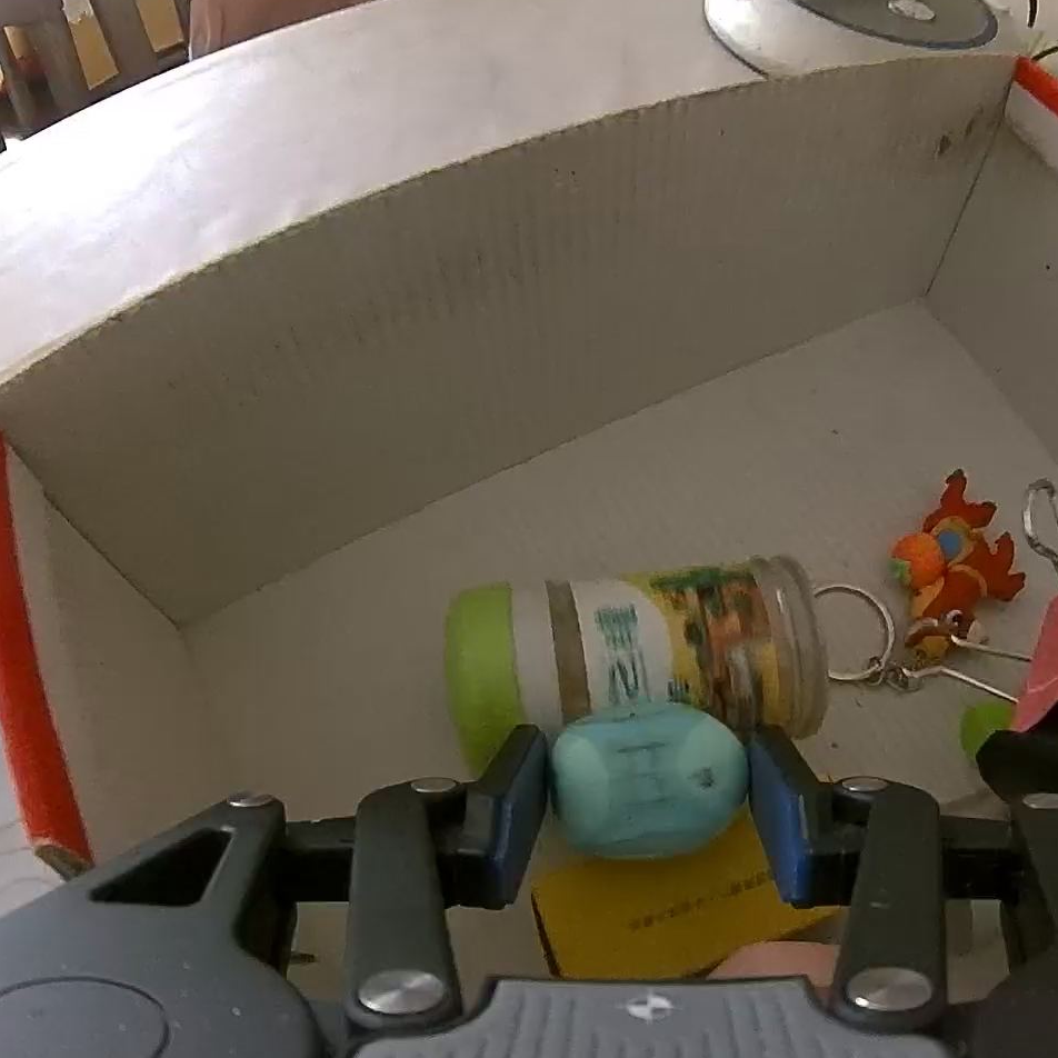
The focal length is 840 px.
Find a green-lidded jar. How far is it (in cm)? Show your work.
Position in the image: (726, 641)
Opposite edges: (447, 680), (821, 643)
Span in the image = sqrt((821 - 447)**2 + (680 - 643)**2) = 376 px
Physical span ~ 7.9 cm
Distance = focal length * physical span / span in the image = 840 * 7.9 / 376 = 17.6 cm
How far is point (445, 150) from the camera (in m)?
0.31
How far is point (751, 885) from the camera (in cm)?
16.0
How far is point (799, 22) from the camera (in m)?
0.33
